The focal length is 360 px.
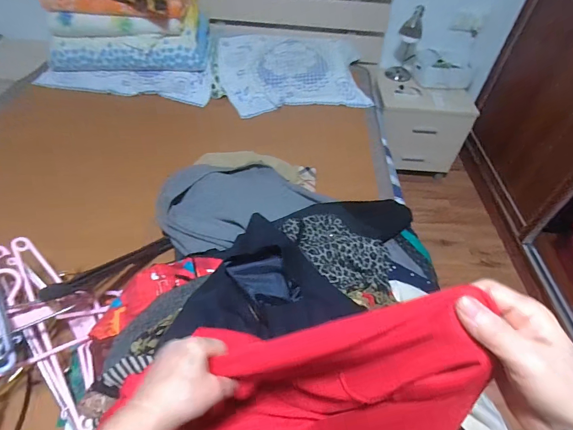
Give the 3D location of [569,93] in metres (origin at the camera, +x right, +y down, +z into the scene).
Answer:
(1.061, -0.455, 1.330)

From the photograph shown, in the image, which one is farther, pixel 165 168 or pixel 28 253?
pixel 165 168

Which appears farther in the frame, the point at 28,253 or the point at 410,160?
the point at 410,160

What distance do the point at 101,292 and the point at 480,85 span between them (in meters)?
1.87

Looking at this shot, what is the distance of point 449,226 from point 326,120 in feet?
2.74

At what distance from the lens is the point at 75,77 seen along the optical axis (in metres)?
1.43

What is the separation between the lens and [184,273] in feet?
2.53

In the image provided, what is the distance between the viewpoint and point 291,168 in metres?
1.17

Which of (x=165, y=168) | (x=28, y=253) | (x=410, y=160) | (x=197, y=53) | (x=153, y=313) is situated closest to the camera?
(x=153, y=313)

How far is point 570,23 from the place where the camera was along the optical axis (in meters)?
1.32

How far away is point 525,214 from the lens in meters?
1.53

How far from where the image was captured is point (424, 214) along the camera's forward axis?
184.6cm

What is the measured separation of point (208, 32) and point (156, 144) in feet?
1.85

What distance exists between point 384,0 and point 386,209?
109.6cm

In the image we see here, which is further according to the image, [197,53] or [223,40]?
[223,40]

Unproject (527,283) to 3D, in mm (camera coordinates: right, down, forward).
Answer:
(1021, 292, 1507)

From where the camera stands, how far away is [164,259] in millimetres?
952

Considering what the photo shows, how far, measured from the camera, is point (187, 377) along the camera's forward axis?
1.077 ft

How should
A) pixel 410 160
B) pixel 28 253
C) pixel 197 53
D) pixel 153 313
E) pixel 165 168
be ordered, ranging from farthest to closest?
pixel 410 160 > pixel 165 168 > pixel 197 53 > pixel 28 253 > pixel 153 313

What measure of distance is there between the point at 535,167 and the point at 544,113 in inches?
8.66

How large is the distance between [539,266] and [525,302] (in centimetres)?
149.0

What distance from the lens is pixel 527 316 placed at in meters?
0.25

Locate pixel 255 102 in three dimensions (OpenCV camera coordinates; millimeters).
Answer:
(-130, -474, 1492)
